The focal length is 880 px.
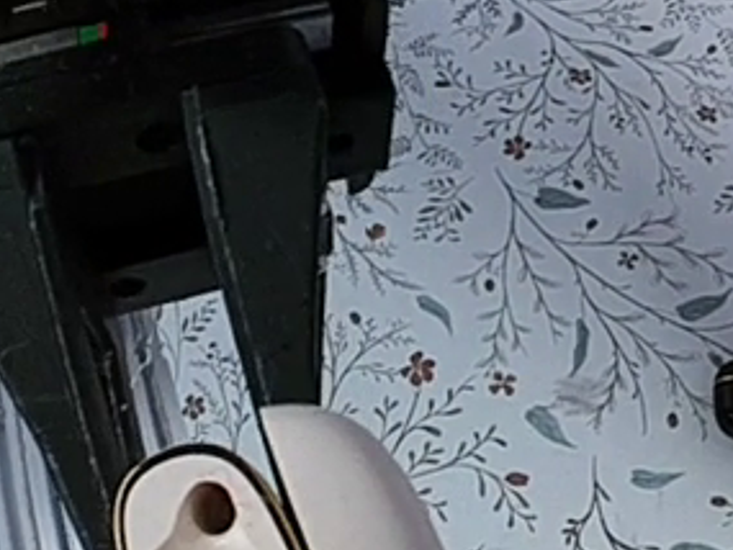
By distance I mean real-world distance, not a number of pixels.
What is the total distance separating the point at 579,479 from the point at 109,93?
0.345 metres

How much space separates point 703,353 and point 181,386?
0.291m

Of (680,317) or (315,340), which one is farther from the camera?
(680,317)

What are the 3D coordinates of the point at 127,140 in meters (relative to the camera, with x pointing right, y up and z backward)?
(-0.039, 0.021, -0.137)

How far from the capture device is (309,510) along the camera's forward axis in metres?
0.098

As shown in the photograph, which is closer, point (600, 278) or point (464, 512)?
point (464, 512)

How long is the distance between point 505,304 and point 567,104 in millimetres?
157

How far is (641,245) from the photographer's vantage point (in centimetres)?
48.4

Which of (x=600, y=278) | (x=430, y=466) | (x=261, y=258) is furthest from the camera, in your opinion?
(x=600, y=278)

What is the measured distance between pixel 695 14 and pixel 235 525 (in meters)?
0.579

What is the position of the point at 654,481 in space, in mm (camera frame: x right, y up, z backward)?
(139, -104, -408)

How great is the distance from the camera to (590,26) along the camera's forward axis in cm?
59.4

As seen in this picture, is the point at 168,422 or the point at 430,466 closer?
the point at 430,466

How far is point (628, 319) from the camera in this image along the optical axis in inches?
18.10

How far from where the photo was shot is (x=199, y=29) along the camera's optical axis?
13.9 centimetres

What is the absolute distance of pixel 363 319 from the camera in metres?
0.496

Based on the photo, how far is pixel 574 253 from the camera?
1.610 ft

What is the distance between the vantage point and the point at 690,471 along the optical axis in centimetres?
40.5

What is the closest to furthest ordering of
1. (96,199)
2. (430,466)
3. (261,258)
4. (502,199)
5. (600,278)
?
(261,258) < (96,199) < (430,466) < (600,278) < (502,199)

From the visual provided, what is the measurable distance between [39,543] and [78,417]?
0.388m

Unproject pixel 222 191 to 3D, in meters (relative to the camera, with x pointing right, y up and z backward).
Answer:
(-0.021, 0.012, -0.127)

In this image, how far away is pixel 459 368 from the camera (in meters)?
0.466

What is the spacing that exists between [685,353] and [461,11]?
0.318m
